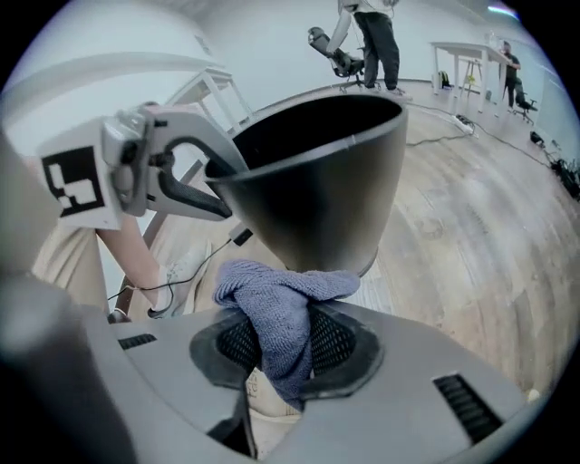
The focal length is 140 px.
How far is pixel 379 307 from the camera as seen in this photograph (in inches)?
7.89

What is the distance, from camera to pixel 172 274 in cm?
29.6

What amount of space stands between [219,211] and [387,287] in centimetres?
30.0

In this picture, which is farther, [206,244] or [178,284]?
[206,244]

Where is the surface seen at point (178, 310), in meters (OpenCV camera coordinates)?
(-0.297, 0.216, 0.279)

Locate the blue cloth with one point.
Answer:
(285, 312)

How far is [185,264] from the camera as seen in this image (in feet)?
1.133

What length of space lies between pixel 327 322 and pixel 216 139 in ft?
0.552

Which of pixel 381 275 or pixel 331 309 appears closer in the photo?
pixel 331 309

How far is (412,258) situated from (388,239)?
2.52 inches

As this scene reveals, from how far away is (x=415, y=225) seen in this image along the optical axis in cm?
24.3

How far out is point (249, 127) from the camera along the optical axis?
0.182 m

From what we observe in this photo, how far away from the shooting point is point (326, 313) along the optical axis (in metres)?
0.074

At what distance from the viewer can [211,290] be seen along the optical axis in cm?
34.9

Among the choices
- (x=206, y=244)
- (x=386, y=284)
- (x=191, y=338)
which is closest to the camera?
(x=191, y=338)

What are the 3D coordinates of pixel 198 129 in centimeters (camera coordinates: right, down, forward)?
(-7.6, -8.6, 8.8)

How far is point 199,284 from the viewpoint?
378 mm

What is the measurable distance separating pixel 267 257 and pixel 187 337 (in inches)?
12.09
